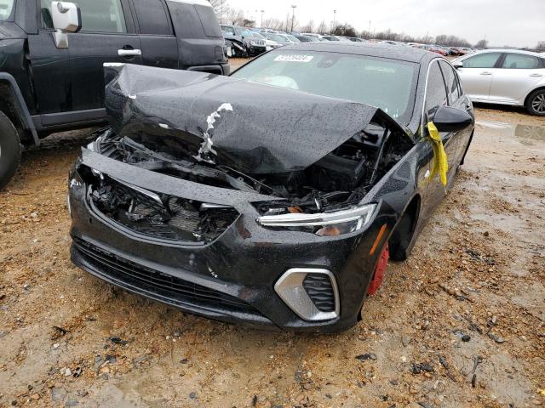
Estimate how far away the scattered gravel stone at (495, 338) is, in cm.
257.8
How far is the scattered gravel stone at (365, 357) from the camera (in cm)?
231.2
